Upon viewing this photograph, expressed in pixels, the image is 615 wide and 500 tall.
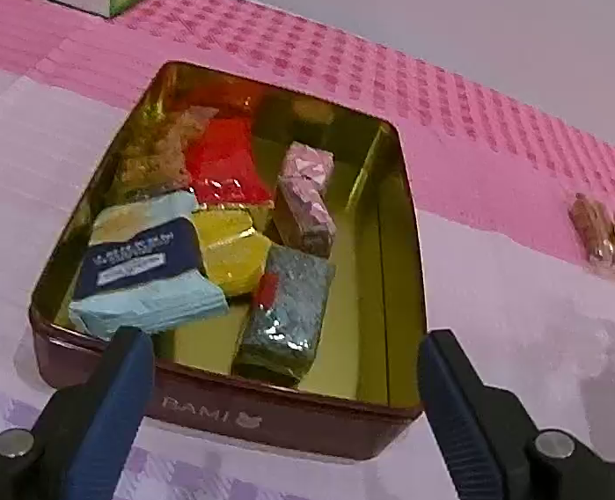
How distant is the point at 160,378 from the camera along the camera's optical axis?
8.26 inches

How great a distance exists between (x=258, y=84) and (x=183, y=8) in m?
0.25

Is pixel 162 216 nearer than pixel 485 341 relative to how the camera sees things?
Yes

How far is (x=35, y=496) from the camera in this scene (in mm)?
68

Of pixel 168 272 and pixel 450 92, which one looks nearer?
pixel 168 272

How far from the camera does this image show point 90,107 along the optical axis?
1.230 ft

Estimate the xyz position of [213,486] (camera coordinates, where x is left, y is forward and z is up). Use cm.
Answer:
(4.0, 22.3, -10.6)

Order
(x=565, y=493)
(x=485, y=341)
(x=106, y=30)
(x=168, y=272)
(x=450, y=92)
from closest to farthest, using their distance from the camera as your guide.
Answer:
(x=565, y=493), (x=168, y=272), (x=485, y=341), (x=106, y=30), (x=450, y=92)

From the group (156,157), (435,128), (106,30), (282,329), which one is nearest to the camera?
(282,329)

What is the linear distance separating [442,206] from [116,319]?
0.982 feet

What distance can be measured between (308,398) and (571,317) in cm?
25.8

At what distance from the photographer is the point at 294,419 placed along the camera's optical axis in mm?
225

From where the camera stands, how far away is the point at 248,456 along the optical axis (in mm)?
238

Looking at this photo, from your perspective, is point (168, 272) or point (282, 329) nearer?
point (168, 272)

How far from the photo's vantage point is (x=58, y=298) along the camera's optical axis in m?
0.23

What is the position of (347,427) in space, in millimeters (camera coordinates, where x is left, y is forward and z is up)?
(-18, 229, -78)

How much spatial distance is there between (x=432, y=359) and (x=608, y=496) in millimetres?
49

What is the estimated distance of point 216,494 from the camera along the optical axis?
22.0 cm

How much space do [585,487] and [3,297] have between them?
0.884 feet

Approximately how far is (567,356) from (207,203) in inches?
10.49

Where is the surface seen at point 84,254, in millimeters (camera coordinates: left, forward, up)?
(105, 241, -4)

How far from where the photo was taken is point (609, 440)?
1.000ft

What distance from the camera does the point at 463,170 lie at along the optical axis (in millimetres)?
475
